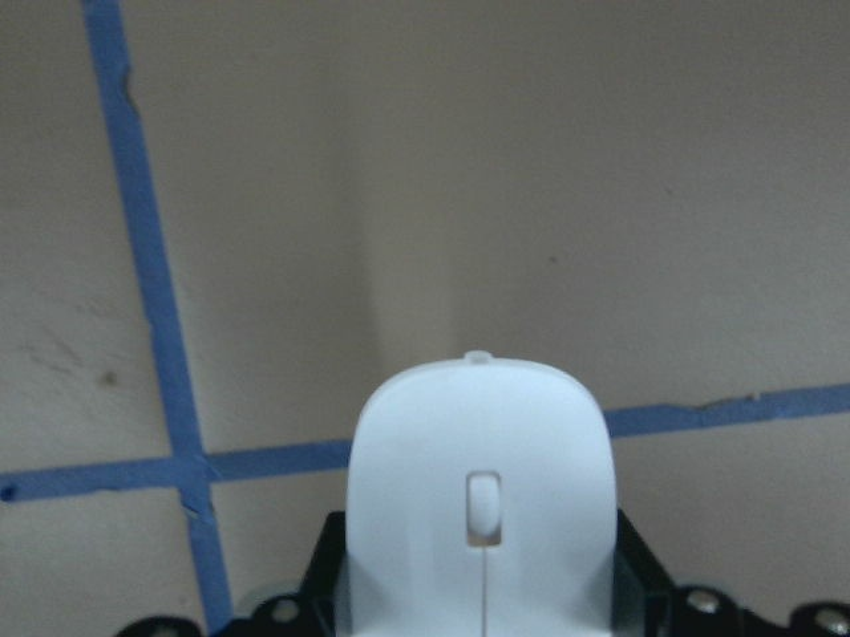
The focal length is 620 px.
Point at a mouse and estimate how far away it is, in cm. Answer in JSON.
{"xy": [482, 494], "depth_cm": 12.5}
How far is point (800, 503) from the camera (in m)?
0.21
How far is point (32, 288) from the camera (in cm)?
18.2
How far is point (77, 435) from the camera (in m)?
0.19
